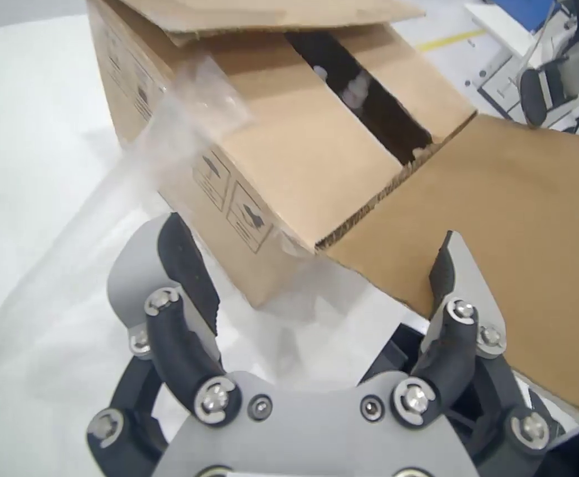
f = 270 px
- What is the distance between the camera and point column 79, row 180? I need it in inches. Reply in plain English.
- From the lens, point column 79, row 180 is about 10.9 in away.
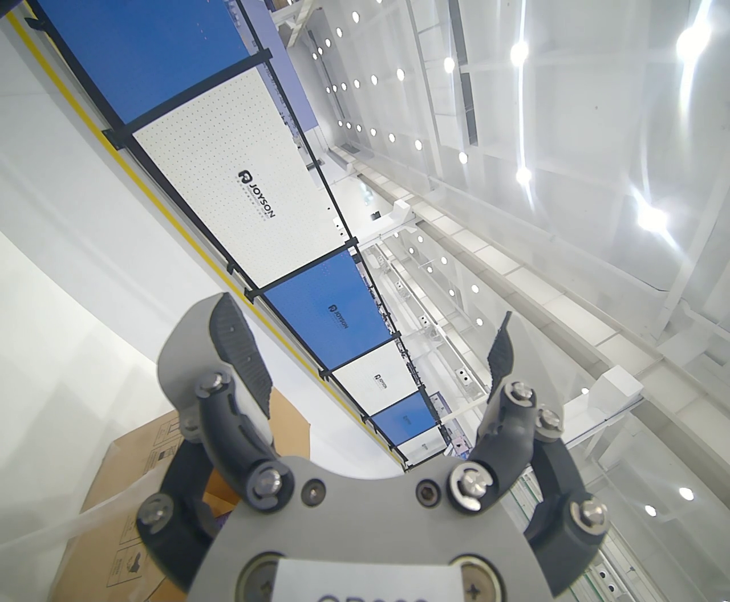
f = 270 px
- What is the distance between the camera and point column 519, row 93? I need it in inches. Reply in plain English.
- From the lens, point column 519, row 93 is about 304.2 in away.
